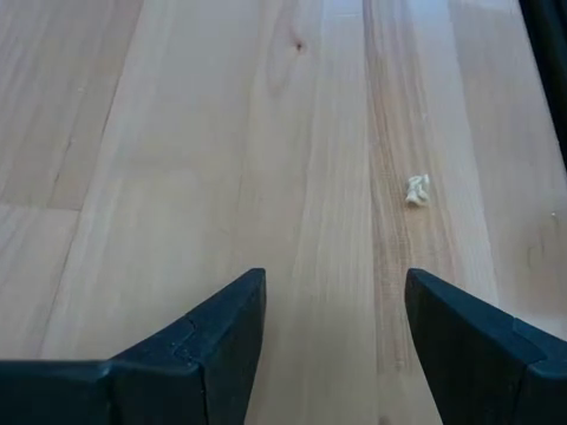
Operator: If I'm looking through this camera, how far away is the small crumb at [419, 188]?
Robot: The estimated depth of the small crumb at [419, 188] from the camera is 14.5 cm.
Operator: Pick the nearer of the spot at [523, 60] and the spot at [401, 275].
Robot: Of the spot at [523, 60] and the spot at [401, 275], the lower depth value goes to the spot at [401, 275].
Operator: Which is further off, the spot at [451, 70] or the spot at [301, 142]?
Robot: From the camera's viewpoint, the farther of the spot at [451, 70] and the spot at [301, 142] is the spot at [451, 70].
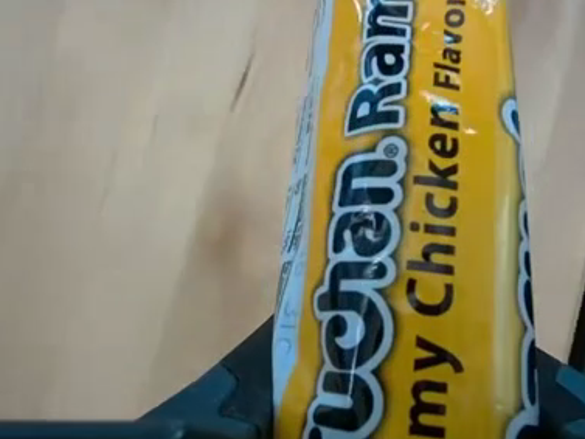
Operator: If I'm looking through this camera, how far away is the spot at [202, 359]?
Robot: The estimated depth of the spot at [202, 359] from the camera is 26.8 cm.
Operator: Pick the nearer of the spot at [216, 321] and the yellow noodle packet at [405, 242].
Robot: Of the spot at [216, 321] and the yellow noodle packet at [405, 242], the lower depth value goes to the yellow noodle packet at [405, 242].
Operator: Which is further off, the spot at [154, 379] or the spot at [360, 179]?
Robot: From the camera's viewpoint, the farther of the spot at [154, 379] and the spot at [360, 179] is the spot at [154, 379].
